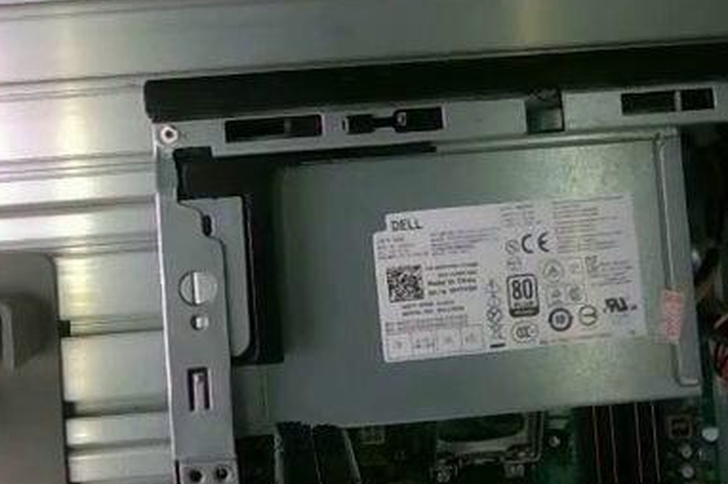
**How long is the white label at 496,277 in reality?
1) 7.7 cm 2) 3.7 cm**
1

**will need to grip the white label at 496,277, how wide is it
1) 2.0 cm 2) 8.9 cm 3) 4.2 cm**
3

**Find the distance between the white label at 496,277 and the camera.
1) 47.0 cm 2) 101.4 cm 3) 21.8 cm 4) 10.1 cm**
3

